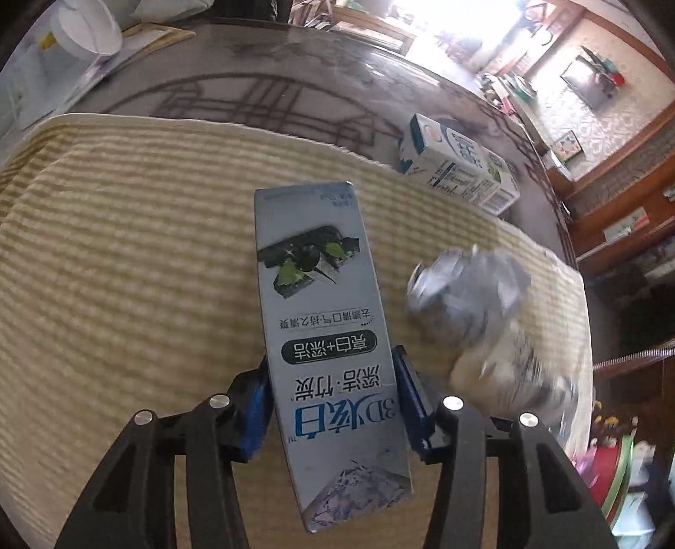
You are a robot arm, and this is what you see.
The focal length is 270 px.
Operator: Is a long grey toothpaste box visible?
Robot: yes
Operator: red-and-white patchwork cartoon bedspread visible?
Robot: no
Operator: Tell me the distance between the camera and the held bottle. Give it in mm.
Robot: not in the image
